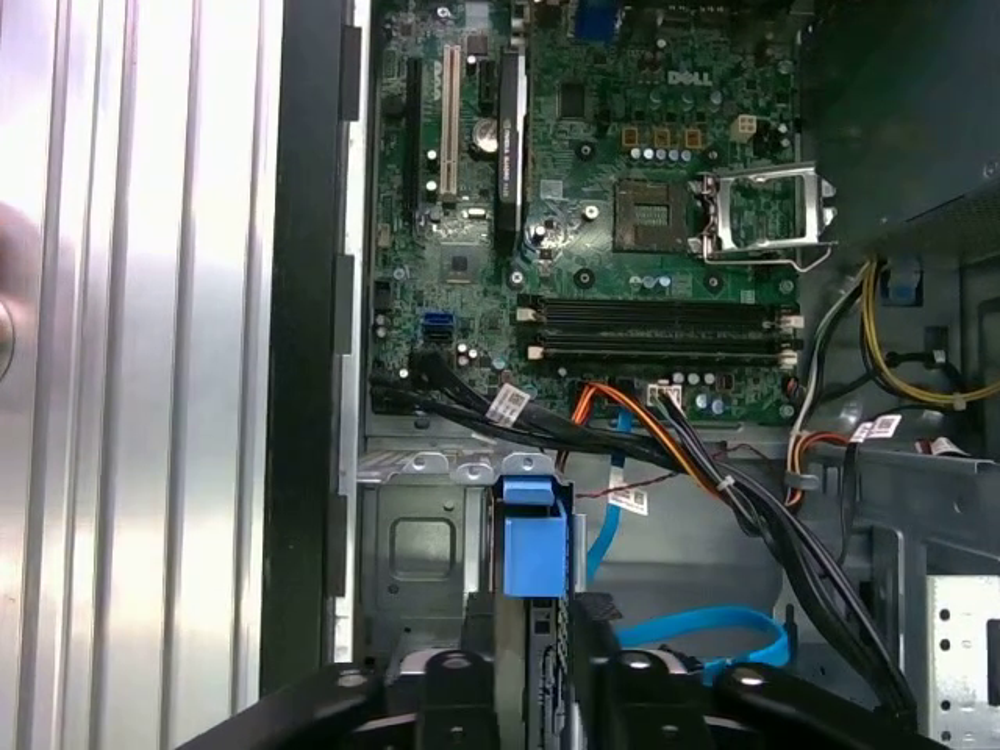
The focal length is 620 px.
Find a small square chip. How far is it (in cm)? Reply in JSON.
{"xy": [650, 210], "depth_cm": 35.7}
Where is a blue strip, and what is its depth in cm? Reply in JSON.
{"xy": [713, 617], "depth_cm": 24.0}
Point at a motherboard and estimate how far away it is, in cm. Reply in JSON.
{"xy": [550, 132], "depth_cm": 35.8}
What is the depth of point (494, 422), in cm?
28.8
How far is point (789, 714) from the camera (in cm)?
9.9
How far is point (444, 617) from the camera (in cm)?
35.6
